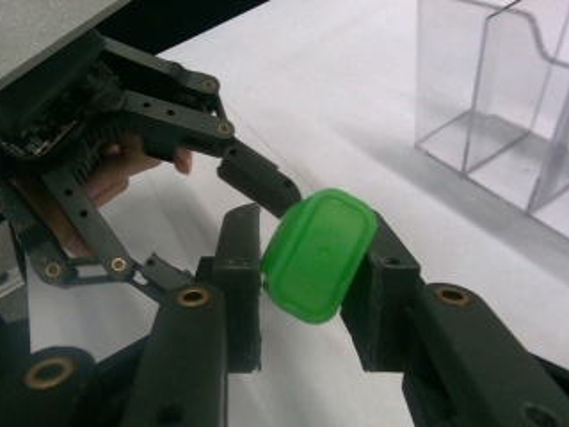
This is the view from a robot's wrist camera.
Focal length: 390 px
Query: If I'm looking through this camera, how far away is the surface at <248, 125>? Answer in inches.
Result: Looks like 12.9 in.
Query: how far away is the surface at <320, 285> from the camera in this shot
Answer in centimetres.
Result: 7.9 cm.
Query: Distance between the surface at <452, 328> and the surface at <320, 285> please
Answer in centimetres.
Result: They're about 2.5 cm apart.
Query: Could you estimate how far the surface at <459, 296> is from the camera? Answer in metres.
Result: Close to 0.073 m.
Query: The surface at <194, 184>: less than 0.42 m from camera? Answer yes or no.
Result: Yes
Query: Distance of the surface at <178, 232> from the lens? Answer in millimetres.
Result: The depth is 262 mm.
